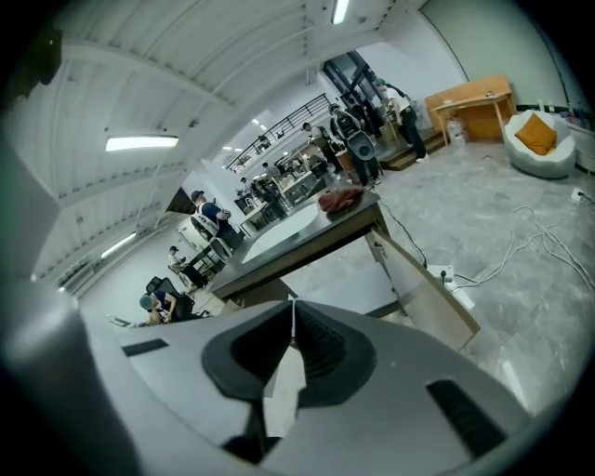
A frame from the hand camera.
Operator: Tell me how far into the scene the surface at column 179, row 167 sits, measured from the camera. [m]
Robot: 2.715
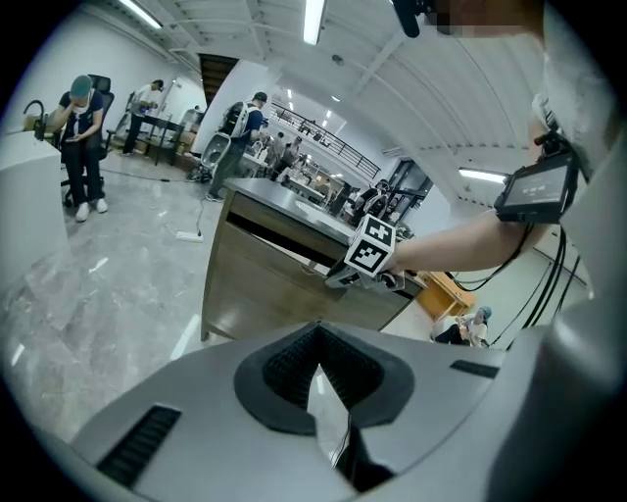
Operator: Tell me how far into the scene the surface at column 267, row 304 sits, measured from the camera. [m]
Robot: 0.484
